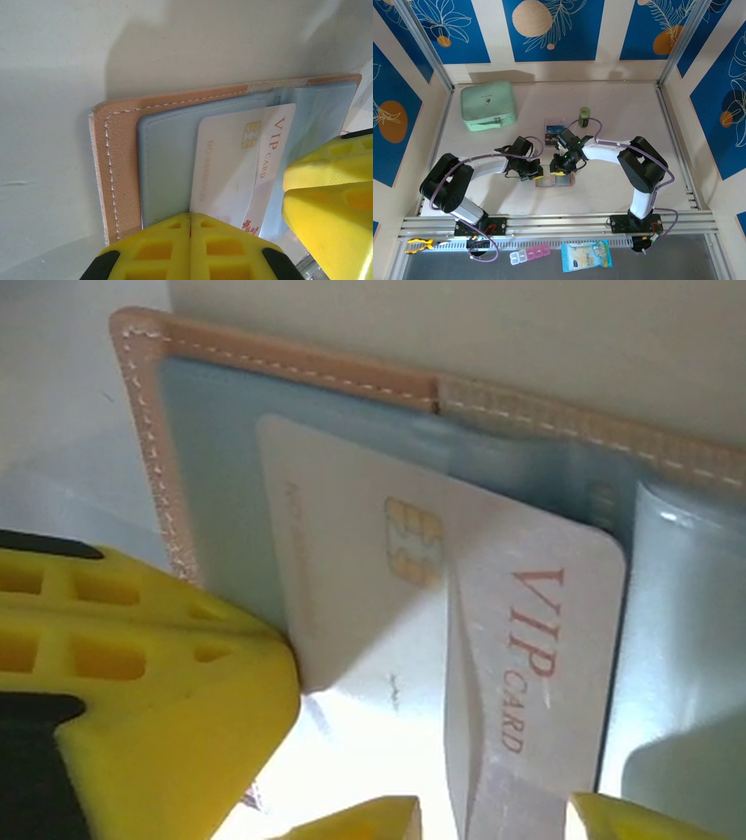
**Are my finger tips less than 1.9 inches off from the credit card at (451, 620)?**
yes

